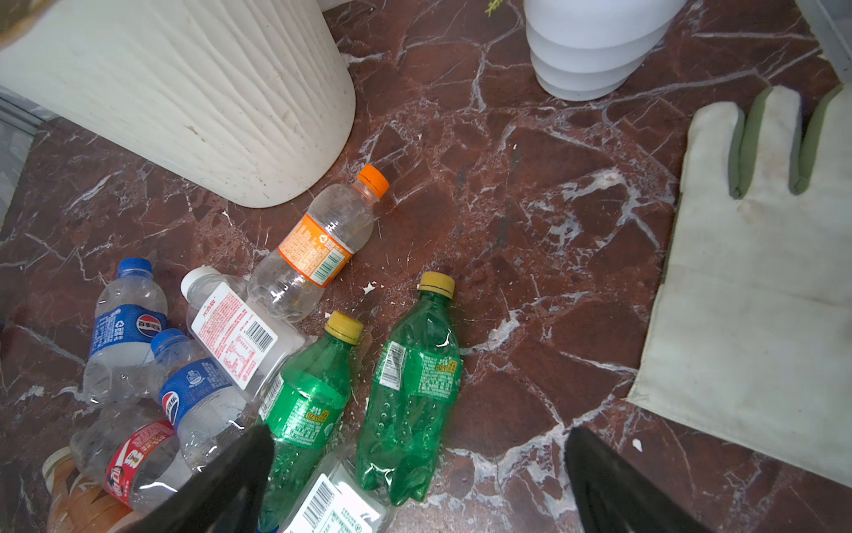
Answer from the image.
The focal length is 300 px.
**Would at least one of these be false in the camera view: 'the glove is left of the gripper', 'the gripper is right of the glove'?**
yes

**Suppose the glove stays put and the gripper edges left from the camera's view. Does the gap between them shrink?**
no

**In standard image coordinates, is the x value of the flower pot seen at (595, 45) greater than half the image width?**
yes

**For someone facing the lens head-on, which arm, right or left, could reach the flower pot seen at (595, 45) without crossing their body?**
left

